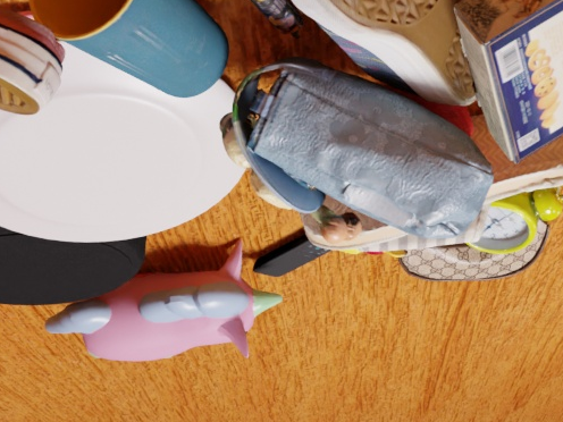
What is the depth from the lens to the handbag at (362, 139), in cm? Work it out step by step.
Edge pixels: (232, 108), (488, 193)
True span across the line of sight: about 19.1 cm
Apparent span = sqrt((488 - 232)^2 + (193 - 108)^2) = 270 px
Focal length: about 1040 px
Distance from the camera = focal length * true span / apparent span = 1040 * 19.1 / 270 = 73.6 cm
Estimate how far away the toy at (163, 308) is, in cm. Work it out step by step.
Edge pixels: (45, 329), (242, 259)
True span across the line of sight: about 21.6 cm
Apparent span = sqrt((242 - 45)^2 + (329 - 259)^2) = 209 px
Distance from the camera = focal length * true span / apparent span = 1040 * 21.6 / 209 = 107.5 cm
